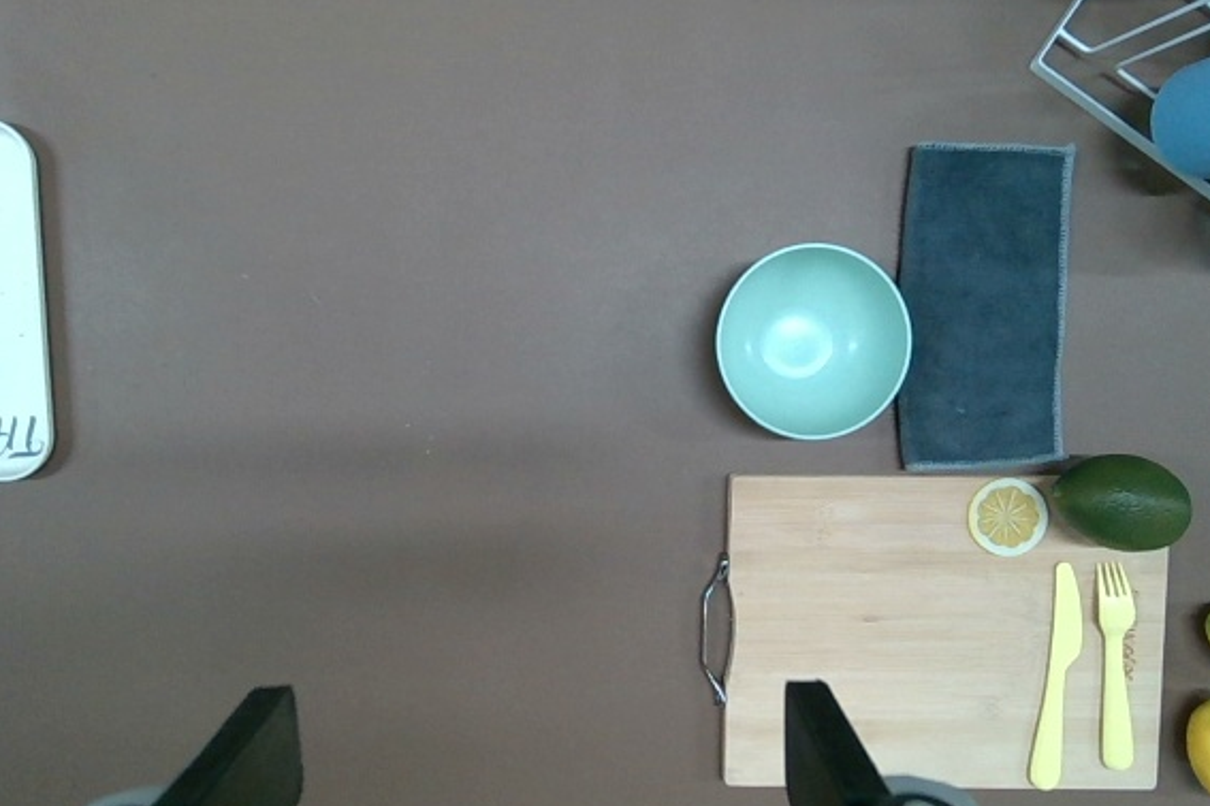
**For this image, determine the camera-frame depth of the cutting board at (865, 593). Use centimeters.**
61 cm

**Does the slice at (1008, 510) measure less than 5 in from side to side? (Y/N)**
Y

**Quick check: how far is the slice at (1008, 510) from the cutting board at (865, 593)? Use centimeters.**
12 cm

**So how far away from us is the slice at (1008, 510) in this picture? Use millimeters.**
604 mm

